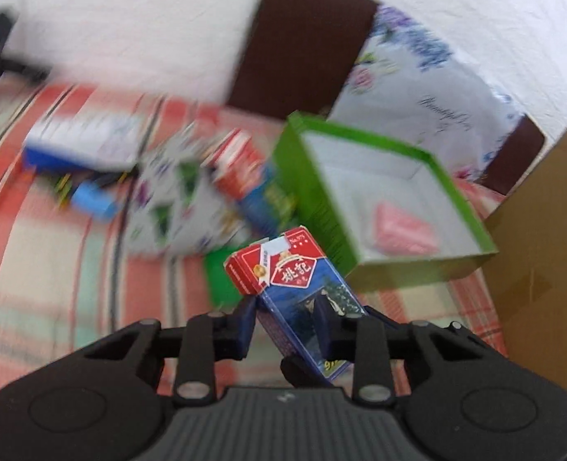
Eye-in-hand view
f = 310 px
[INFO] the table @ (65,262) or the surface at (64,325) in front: The surface at (64,325).
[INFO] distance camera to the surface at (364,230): 37.1 centimeters.
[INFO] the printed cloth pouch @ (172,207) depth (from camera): 24.1 centimeters.
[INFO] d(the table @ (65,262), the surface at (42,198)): 7.7 centimeters.
